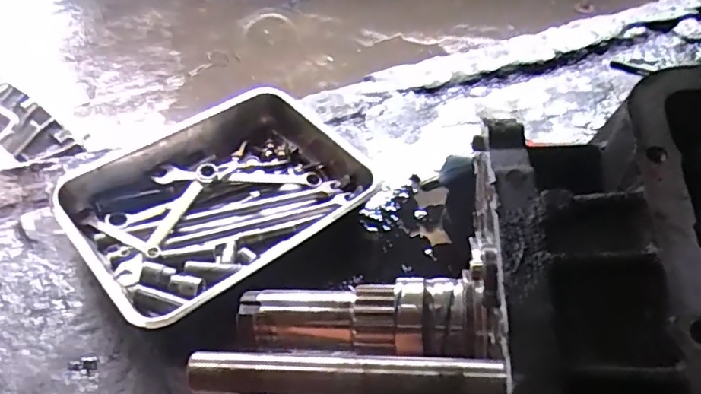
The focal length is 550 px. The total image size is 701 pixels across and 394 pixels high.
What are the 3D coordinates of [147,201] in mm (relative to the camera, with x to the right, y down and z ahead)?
(-288, 6, 775)

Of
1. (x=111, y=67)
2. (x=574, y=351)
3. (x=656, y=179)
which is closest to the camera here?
(x=574, y=351)

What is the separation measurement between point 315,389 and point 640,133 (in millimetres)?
228

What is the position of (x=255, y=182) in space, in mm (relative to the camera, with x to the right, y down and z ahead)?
(-142, -21, 818)

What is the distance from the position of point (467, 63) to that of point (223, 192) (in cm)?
53.1

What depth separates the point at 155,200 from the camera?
77.7cm

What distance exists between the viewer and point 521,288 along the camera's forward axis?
0.896ft

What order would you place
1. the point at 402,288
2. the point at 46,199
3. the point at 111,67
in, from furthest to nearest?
the point at 111,67
the point at 46,199
the point at 402,288

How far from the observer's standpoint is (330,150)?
2.872 ft

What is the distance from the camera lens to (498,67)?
102.9 cm

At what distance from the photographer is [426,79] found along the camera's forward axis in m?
1.01

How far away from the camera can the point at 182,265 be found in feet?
2.33

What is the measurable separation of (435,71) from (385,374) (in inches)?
32.28

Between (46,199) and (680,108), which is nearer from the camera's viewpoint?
(680,108)

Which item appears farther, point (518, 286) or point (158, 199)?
point (158, 199)

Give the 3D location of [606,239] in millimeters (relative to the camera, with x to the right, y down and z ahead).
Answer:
(132, 22, 282)

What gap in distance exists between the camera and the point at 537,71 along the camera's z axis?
3.365ft

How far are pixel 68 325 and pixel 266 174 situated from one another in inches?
13.02

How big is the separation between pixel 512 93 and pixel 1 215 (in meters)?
0.85

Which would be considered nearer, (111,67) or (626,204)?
(626,204)

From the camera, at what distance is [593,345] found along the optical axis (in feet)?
0.84

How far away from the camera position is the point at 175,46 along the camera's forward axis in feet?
8.91

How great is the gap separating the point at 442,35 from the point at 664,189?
2.68 metres
